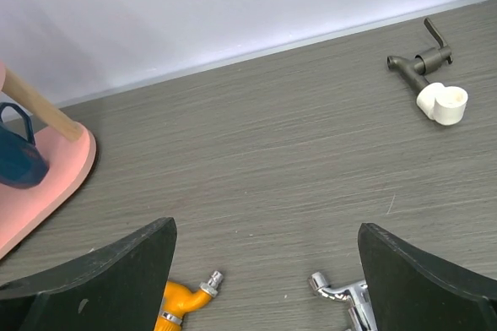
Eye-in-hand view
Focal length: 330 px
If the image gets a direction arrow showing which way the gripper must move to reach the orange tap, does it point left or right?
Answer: left
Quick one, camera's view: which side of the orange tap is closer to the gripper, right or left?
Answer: right
